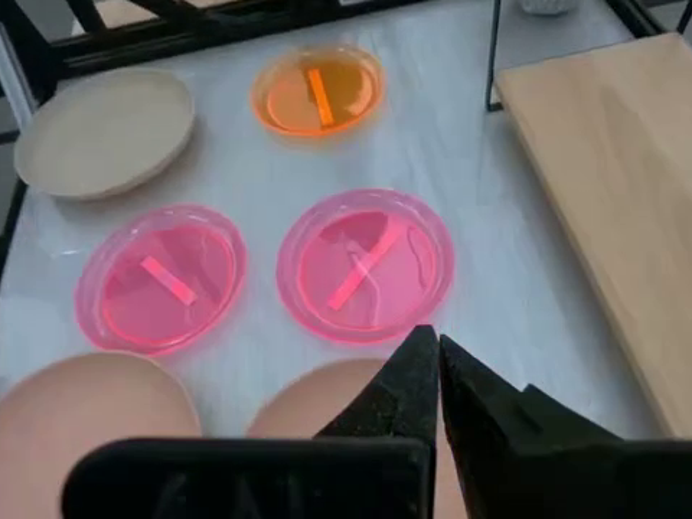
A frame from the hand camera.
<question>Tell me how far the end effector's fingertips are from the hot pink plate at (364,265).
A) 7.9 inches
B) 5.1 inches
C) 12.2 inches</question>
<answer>C</answer>
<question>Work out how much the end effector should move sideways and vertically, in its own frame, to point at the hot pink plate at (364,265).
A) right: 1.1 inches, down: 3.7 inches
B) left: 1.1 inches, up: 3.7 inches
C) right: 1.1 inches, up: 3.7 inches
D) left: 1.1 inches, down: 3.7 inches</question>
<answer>D</answer>
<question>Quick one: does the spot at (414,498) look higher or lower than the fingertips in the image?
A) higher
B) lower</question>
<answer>B</answer>
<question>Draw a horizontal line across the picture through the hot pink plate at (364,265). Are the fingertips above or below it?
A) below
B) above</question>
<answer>A</answer>
